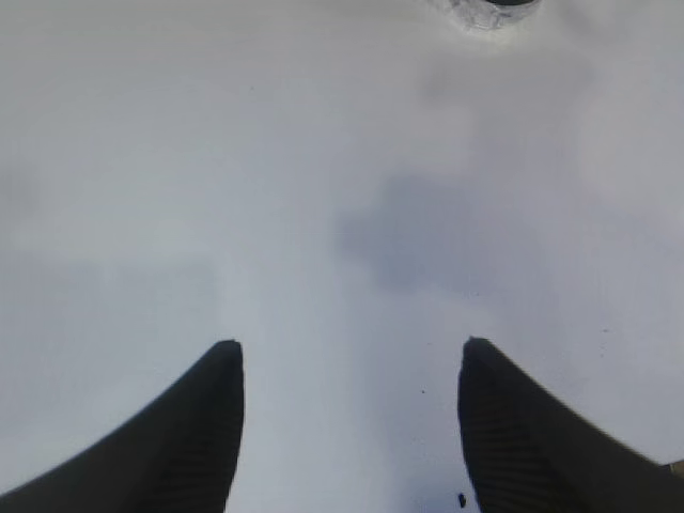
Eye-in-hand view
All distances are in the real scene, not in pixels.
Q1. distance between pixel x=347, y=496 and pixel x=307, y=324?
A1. 3.5 inches.

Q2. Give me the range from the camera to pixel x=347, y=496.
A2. 10.5 inches.

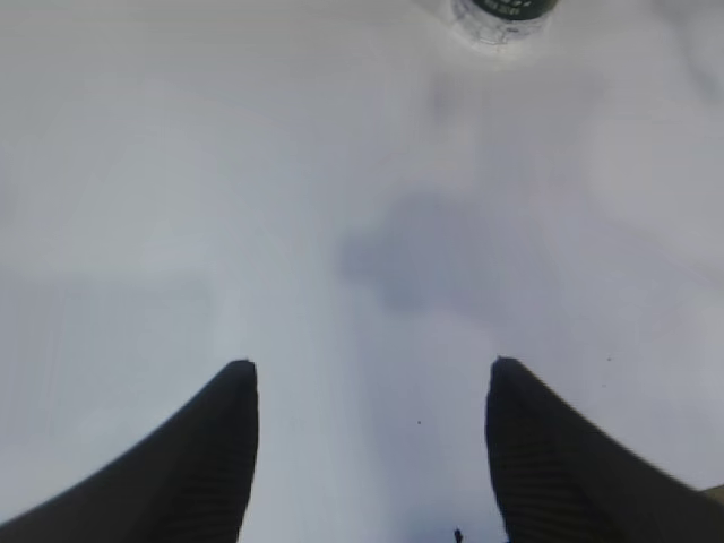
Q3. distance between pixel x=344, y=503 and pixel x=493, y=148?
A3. 8.0 inches.

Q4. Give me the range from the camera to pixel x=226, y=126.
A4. 11.9 inches.

